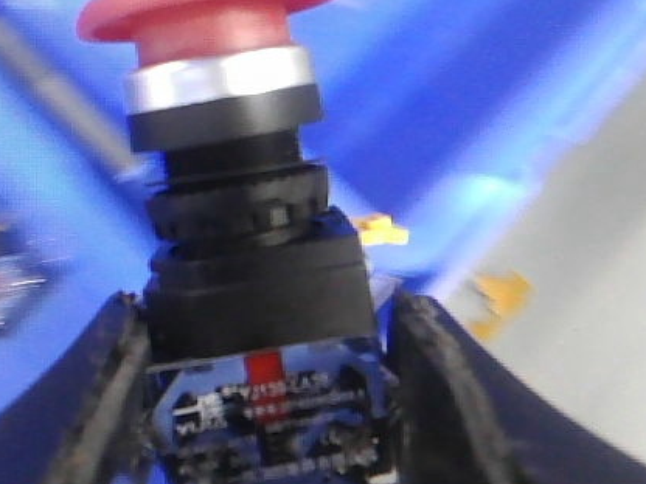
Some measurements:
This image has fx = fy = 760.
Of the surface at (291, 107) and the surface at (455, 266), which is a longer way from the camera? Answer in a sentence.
The farther one is the surface at (455, 266).
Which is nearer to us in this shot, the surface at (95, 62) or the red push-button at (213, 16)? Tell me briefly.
The red push-button at (213, 16), I think.
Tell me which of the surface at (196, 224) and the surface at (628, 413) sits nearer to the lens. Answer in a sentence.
That's the surface at (196, 224).
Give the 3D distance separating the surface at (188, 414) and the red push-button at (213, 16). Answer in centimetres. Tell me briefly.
Around 5.8 centimeters, point to point.
